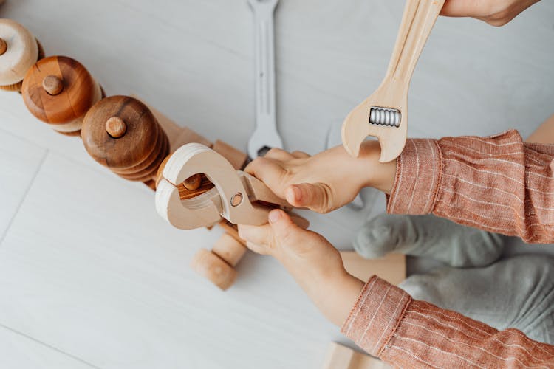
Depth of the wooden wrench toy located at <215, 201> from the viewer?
54.6 cm
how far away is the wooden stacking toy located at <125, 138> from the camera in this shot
61.5 cm
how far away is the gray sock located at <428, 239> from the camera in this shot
76.9 cm
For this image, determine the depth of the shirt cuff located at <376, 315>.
59.4 cm
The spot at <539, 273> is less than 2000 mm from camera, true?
Yes
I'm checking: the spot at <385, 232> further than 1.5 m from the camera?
No
